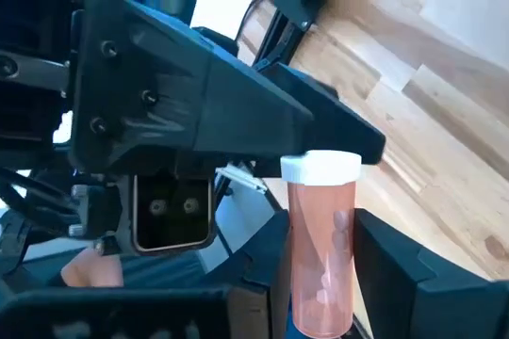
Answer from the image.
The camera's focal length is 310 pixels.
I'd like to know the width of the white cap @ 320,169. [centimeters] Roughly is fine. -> 1 cm
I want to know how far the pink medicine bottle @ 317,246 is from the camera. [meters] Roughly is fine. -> 0.10 m
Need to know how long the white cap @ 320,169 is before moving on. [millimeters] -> 25 mm
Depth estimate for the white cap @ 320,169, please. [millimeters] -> 93 mm
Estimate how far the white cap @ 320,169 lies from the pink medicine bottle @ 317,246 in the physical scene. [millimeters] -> 25 mm
